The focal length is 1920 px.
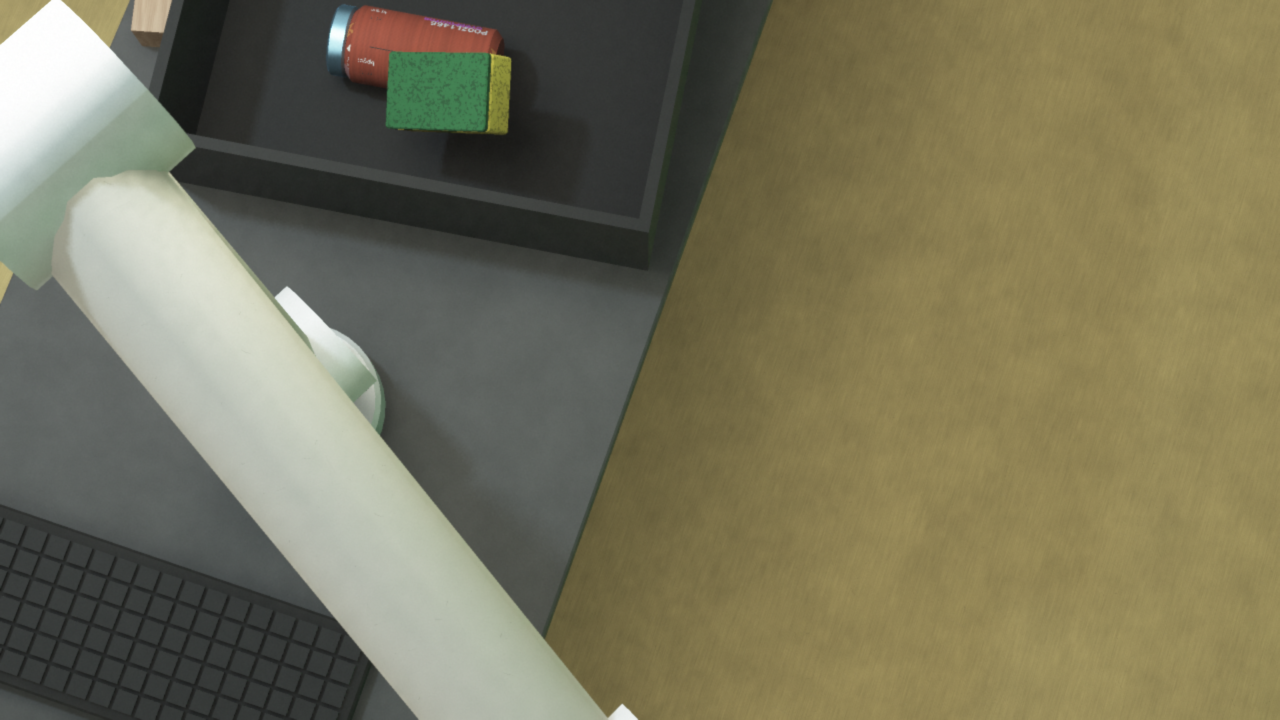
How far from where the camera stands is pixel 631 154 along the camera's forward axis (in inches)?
62.73

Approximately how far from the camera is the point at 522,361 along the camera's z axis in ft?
5.124

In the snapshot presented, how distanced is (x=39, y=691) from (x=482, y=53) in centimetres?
60.3

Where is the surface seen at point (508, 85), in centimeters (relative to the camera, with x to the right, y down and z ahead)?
(-10.3, -21.5, 150.2)

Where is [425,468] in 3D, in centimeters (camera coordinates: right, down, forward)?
(-17.2, 8.7, 154.4)

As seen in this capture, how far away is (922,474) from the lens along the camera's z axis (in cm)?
220.6

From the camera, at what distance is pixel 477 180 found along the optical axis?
62.55 inches

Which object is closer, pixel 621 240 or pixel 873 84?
pixel 621 240

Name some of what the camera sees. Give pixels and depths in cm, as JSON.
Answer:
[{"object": "sponge", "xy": [448, 92], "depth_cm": 149.1}]

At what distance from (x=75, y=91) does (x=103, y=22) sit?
1477 mm

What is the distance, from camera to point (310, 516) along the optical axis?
0.953 m

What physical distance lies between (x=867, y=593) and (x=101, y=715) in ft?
3.163

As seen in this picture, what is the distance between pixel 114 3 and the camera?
2.319 m

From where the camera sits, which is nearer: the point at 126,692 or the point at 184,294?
the point at 184,294

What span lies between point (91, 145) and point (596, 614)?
1332 mm

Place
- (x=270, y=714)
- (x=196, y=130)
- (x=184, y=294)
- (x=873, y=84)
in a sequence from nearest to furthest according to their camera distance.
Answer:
(x=184, y=294) → (x=270, y=714) → (x=196, y=130) → (x=873, y=84)

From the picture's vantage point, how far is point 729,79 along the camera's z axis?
1609 millimetres

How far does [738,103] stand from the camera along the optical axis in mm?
2294
